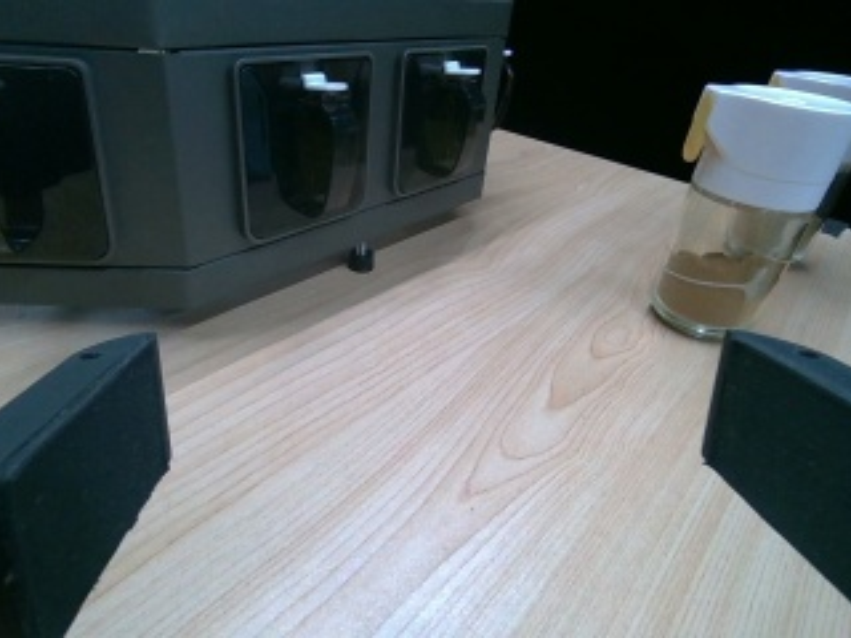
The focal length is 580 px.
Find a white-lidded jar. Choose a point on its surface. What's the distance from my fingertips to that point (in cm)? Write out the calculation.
Where the fingertips would meet: at (421, 358), depth ≈ 11.4 cm
White-lidded jar: at (769, 139), depth ≈ 23.6 cm
Forward = object depth - fingertip depth = 23.6 - 11.4 = 12.2 cm
Right of the fingertips ≈ 15.4 cm
Down from the fingertips ≈ -8.2 cm
Distance = √(forward² + right² + down²) = √(12.2² + 15.4² + (-8.2)²) = 21.3 cm
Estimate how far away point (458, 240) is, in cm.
37.7
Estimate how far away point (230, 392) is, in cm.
22.2
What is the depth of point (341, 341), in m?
0.260
